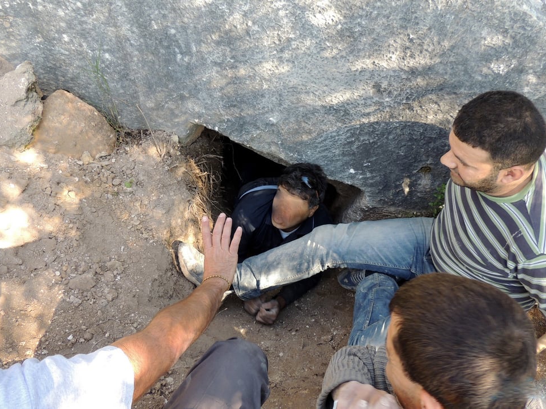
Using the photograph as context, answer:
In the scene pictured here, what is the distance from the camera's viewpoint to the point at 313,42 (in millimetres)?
2262

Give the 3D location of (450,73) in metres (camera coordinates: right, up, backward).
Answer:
(0.92, 0.68, -2.25)

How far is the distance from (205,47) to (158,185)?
954 millimetres

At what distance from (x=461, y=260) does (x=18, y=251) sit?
2380 millimetres

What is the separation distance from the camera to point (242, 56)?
2403 millimetres

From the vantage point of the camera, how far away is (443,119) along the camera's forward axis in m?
2.45

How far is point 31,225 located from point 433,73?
7.66ft

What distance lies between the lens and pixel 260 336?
285 cm

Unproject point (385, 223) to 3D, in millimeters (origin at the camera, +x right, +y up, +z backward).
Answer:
(714, -118, -2752)

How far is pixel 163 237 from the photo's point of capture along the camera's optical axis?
2755 millimetres

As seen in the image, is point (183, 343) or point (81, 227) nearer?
point (183, 343)

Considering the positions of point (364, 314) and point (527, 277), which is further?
point (364, 314)

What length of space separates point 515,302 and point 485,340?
0.61ft

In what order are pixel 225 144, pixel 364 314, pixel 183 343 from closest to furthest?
pixel 183 343, pixel 364 314, pixel 225 144

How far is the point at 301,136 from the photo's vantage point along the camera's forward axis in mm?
2679

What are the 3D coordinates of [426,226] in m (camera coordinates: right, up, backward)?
(0.95, -0.14, -2.71)

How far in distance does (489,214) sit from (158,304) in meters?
1.86

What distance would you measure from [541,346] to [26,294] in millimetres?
2703

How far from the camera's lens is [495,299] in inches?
48.2

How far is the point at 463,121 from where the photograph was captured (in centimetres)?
199

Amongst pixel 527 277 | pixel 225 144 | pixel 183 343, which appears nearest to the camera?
pixel 183 343

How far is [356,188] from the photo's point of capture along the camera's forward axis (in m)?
3.22

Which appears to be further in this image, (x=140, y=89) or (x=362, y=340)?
(x=140, y=89)
